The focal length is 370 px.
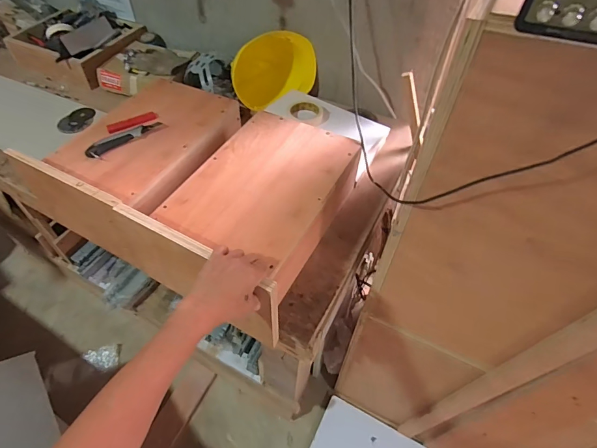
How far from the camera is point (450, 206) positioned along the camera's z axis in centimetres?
56.6

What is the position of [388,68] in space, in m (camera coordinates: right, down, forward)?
(0.233, -0.412, 1.014)

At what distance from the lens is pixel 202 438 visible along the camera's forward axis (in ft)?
4.243

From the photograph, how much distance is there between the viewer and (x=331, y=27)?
100.2cm

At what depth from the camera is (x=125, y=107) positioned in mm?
850

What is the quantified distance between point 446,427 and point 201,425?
32.01 inches

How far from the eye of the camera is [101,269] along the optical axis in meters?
1.378

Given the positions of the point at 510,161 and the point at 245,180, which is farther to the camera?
the point at 245,180

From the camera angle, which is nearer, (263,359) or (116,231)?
(116,231)

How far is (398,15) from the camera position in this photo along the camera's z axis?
0.908 meters

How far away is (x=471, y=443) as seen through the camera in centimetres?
108.5

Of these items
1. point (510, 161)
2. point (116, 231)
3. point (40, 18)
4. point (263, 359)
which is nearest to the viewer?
point (510, 161)

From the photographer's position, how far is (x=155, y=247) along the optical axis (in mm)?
666

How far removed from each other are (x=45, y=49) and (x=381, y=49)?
1057 millimetres

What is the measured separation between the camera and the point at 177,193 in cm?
69.9

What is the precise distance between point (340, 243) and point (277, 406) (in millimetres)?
805

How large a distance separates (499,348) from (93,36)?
1361 mm

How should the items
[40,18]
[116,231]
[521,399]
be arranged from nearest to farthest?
1. [116,231]
2. [521,399]
3. [40,18]

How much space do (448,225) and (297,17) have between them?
28.79 inches

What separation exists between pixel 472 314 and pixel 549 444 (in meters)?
0.457

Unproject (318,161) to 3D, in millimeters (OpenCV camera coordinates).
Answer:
(38, -128, 761)

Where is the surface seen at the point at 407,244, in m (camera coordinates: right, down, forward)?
(0.184, 0.035, 0.662)

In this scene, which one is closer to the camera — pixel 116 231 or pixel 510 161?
pixel 510 161
